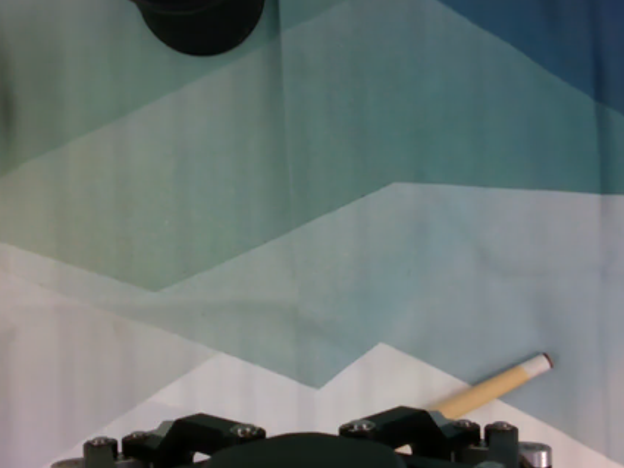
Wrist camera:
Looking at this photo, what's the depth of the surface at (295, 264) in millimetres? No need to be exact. Close to 444 millimeters.
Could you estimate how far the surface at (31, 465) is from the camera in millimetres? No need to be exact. It's about 439 millimeters away.
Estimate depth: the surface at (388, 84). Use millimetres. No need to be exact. Looks like 445 millimeters.
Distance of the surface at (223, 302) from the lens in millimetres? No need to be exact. Estimated at 443 millimeters.
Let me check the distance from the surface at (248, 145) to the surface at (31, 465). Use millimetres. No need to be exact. Approximately 258 millimeters.
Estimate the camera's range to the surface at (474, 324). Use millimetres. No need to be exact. 446 millimeters from the camera.
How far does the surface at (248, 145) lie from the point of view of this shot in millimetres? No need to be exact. It's 443 millimeters away.
